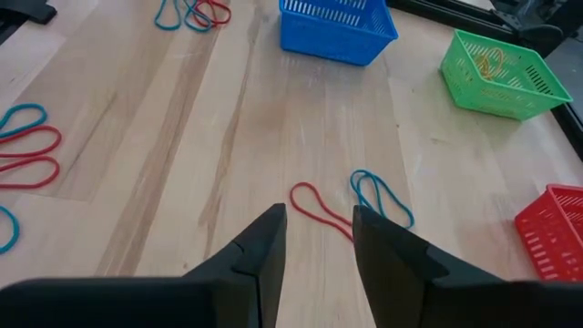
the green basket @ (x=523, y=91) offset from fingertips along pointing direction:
29.2 cm.
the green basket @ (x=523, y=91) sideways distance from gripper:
Right by 28.6 cm.
